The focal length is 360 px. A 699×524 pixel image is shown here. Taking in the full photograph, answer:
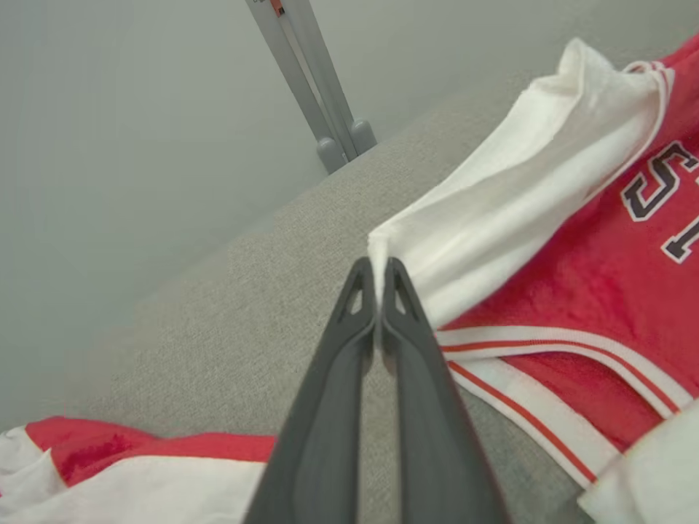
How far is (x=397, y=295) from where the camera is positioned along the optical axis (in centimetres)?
9.1

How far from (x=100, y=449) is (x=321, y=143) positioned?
1.821 feet

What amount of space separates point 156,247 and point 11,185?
0.204 m

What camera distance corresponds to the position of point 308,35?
52.9 cm

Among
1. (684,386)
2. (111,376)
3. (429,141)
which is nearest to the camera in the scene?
(684,386)

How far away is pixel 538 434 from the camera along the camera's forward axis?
15.8cm

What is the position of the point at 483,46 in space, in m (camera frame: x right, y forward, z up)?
(0.264, 0.672, 0.426)

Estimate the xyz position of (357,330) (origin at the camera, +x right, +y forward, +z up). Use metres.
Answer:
(0.002, 0.079, -0.015)

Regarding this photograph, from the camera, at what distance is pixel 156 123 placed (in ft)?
1.677

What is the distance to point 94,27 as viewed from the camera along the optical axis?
0.419 meters

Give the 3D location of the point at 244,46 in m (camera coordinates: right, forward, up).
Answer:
(-0.152, 0.506, 0.311)

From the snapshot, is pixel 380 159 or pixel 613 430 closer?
pixel 613 430

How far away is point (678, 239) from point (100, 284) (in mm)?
735

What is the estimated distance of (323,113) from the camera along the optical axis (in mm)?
618

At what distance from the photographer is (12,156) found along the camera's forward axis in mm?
454

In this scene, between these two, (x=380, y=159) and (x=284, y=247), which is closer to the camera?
(x=284, y=247)

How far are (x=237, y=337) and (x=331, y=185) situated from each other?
0.170m

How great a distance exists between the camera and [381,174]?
32.5 centimetres

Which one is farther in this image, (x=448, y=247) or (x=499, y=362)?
(x=499, y=362)

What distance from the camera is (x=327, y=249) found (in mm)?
283

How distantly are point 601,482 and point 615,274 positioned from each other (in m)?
0.103

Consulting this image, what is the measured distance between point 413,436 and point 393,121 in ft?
2.273

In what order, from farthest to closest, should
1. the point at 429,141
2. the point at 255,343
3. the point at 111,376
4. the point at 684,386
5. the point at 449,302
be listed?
1. the point at 429,141
2. the point at 111,376
3. the point at 255,343
4. the point at 684,386
5. the point at 449,302
